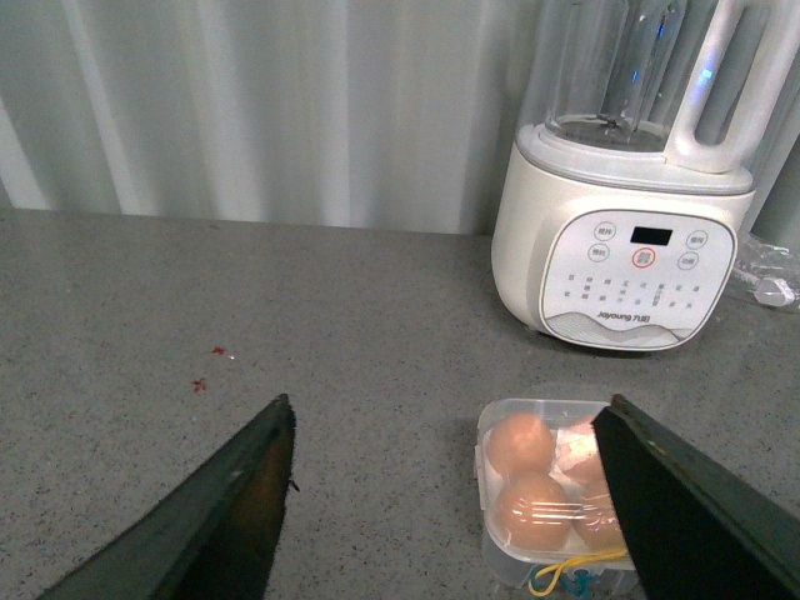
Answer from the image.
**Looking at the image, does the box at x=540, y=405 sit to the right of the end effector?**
Yes

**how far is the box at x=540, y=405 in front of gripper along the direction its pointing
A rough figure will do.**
17 centimetres

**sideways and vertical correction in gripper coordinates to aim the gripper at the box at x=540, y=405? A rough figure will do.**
8 centimetres right and 14 centimetres down

